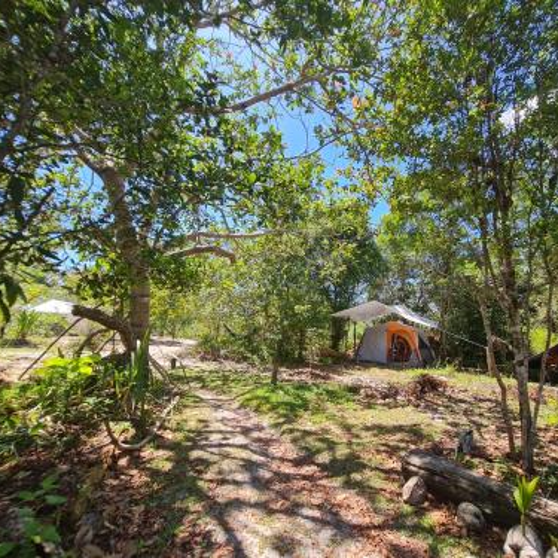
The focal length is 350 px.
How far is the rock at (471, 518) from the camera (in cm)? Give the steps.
Endpoints: (470, 502), (470, 531)
True span ~ 23.1 cm
Span in pixels = 531 - 502 = 29 px
Depth = focal length * true span / span in pixels = 350 * 23.1 / 29 = 278.8 cm
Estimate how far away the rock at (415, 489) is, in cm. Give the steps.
Endpoints: (414, 475), (414, 505)
True span ~ 27.7 cm
Span in pixels = 505 - 475 = 30 px
Depth = focal length * true span / span in pixels = 350 * 27.7 / 30 = 323.2 cm
